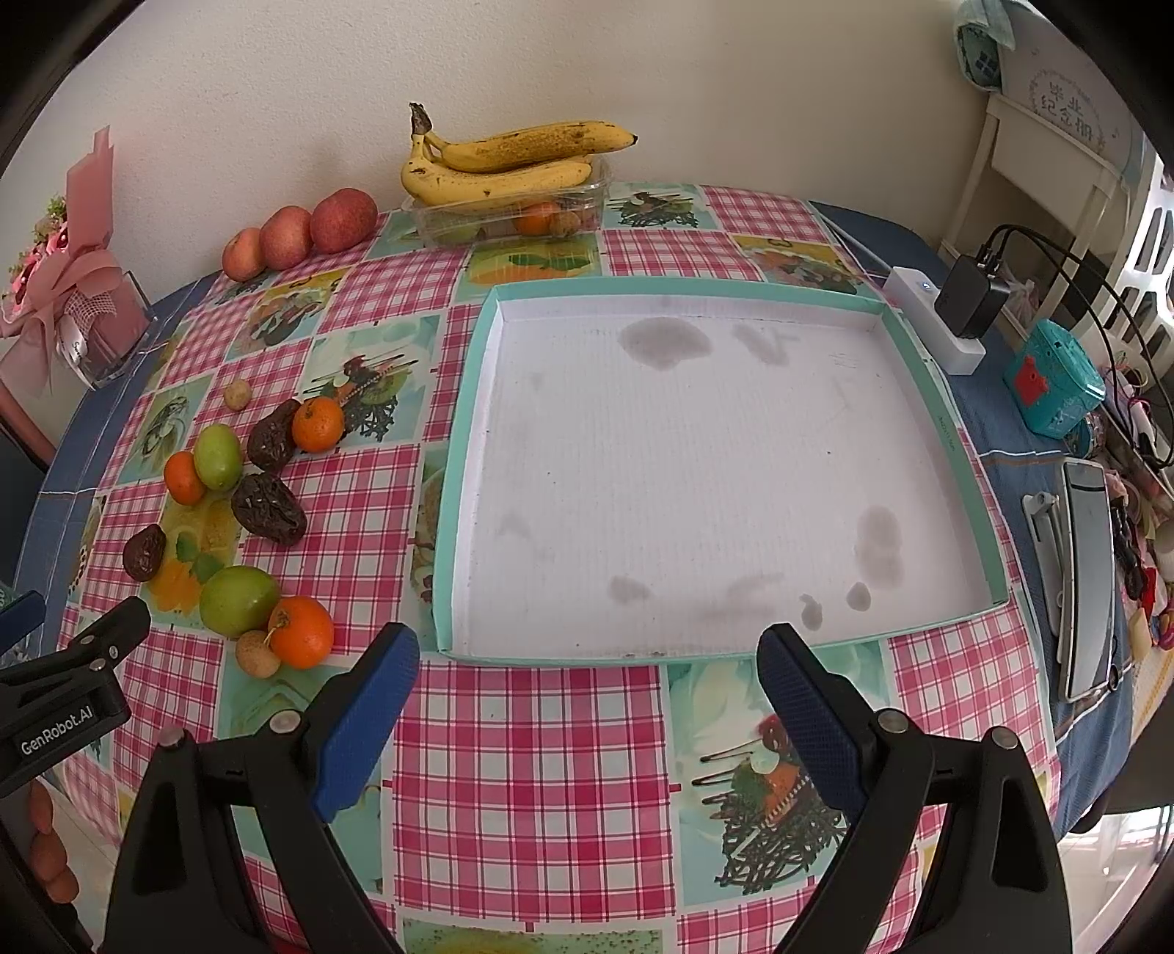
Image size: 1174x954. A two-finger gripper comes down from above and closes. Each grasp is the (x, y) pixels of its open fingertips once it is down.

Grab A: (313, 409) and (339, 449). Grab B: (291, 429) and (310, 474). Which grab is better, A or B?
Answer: A

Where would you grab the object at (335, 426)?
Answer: [[320, 478], [332, 388]]

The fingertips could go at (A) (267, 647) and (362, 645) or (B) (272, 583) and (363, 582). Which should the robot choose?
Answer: A

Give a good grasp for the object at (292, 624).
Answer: [[296, 691], [328, 583]]

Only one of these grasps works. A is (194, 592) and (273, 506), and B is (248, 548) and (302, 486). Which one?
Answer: B

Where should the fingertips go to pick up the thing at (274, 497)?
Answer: [[244, 551], [305, 482]]

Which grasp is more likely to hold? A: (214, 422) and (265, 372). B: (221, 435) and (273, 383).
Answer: A

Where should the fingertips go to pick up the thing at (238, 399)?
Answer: [[218, 405], [265, 390]]

